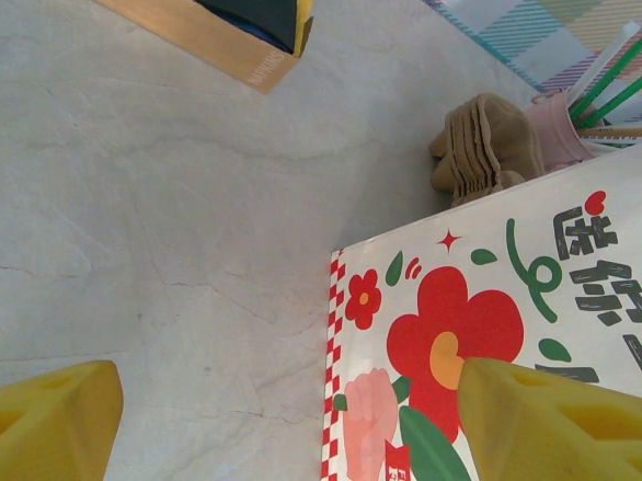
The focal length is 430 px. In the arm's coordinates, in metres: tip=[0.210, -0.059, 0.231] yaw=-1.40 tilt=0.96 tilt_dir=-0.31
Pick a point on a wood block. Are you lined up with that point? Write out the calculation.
Wood block: at (160, 10)
Spot straight below the gripper: (94, 381)
Gap right in the picture ≈ 0.004 m
Gap up in the picture ≈ 0.265 m
Picture right, in the arm's axes = (cos(yaw), sin(yaw)) = (cos(-1.40), sin(-1.40)) = (0.170, -0.985)
Picture up, in the arm's axes = (-sin(yaw), cos(yaw)) = (0.985, 0.170)
Move = gap right × picture right + gap up × picture up = 0.004 × (0.170, -0.985) + 0.265 × (0.985, 0.170) = (0.262, 0.041) m
Target = tip + move = (0.210, -0.059) + (0.262, 0.041) = (0.472, -0.018) m
Distance to move = √(0.262² + 0.041²) = 0.265 m
Lined up (within 0.02 m)? 0.265 ≥ 0.02, so no
